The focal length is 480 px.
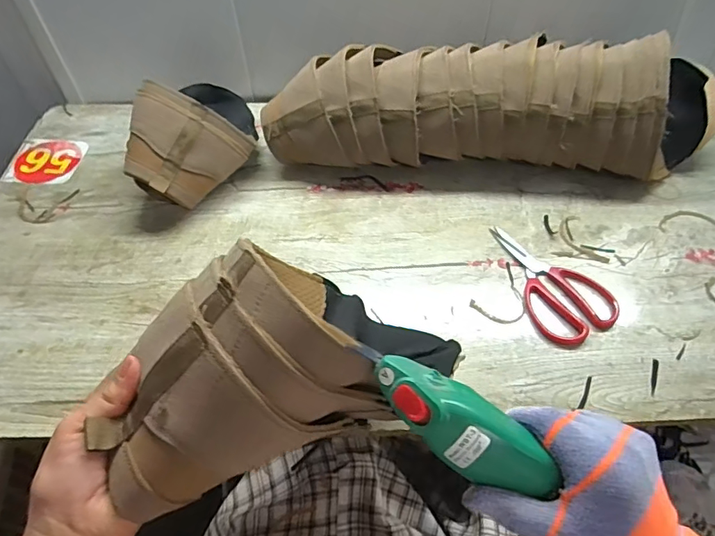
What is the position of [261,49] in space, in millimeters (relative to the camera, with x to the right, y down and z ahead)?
(-165, -377, 835)

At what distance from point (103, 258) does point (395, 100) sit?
45.1cm

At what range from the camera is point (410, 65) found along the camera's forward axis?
668 millimetres

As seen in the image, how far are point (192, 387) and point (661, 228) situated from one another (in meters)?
0.67

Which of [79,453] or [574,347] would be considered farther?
[574,347]

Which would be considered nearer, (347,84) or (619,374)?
(619,374)

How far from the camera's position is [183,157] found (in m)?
0.65

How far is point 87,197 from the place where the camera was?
73.1 centimetres

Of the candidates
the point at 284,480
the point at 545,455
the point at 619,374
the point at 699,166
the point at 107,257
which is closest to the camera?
the point at 545,455

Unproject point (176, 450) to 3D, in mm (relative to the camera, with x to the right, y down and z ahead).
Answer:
(-108, 109, 290)

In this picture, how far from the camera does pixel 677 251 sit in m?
0.65

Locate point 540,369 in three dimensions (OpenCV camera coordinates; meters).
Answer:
(0.207, 0.114, 0.543)

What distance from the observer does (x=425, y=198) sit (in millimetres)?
723

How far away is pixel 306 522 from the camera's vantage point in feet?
1.48

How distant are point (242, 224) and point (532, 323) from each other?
41.3 centimetres

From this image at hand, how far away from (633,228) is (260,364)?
0.60m

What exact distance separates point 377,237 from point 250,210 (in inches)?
7.61

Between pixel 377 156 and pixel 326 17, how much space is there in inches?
11.81

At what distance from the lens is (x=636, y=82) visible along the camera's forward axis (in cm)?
63.5

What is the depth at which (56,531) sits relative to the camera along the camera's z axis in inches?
11.11

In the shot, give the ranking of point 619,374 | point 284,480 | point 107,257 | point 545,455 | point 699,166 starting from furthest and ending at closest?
point 699,166 > point 107,257 > point 619,374 > point 284,480 > point 545,455

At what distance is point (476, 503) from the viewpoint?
27.8 centimetres

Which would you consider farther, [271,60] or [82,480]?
[271,60]
